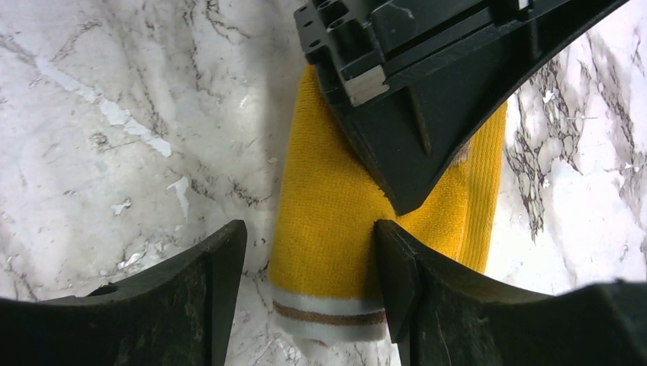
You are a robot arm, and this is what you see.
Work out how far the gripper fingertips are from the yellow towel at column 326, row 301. 0.035 m
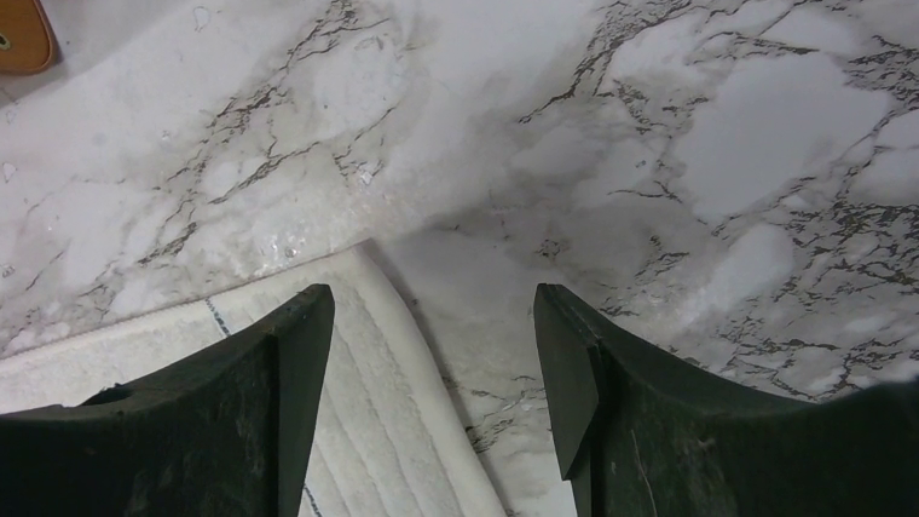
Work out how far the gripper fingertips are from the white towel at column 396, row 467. 0.085 m
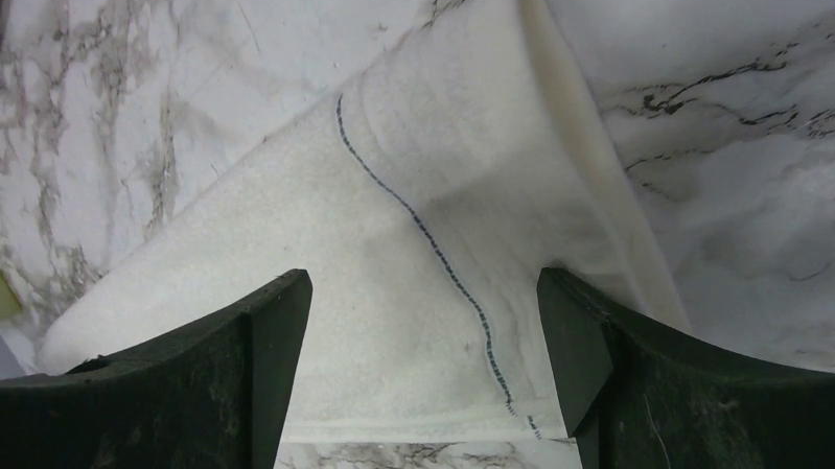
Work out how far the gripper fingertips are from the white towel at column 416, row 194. 0.031 m
